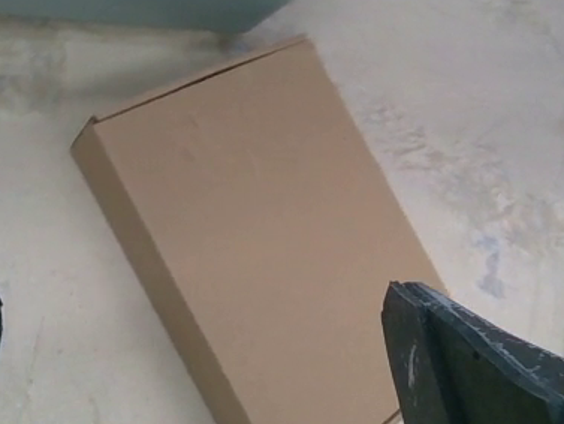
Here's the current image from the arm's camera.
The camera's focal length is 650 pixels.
When you look at this picture and think about how far things are from the camera, which would you say is nearer, the spot at (431, 363) or the spot at (394, 268)?
A) the spot at (431, 363) B) the spot at (394, 268)
Answer:
A
When you look at this picture and think about how far things are from the camera, which would you say is nearer, the spot at (394, 18) or the spot at (311, 289)?
A) the spot at (394, 18) B) the spot at (311, 289)
Answer:
B
I need the actual distance from the spot at (394, 268) to the spot at (96, 307), not the on-screen one.
A) 20.6 cm B) 6.8 cm C) 11.8 cm
Answer:
A
